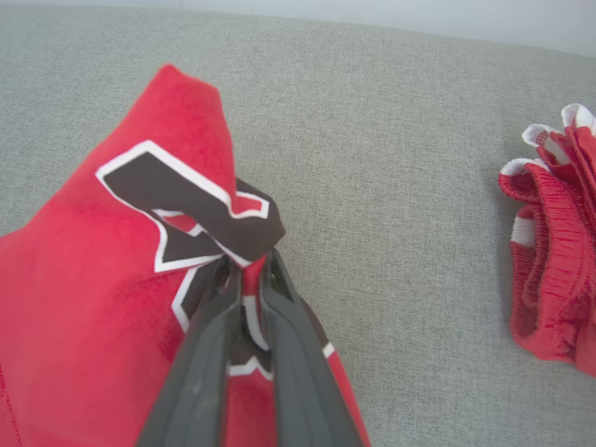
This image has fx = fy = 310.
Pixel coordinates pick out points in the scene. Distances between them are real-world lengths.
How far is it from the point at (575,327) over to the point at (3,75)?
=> about 45.5 centimeters
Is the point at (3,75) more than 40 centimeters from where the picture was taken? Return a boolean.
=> false
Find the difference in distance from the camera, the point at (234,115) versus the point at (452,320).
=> about 4.2 centimeters
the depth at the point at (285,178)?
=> about 21.3 centimeters
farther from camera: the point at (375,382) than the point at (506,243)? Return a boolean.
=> false
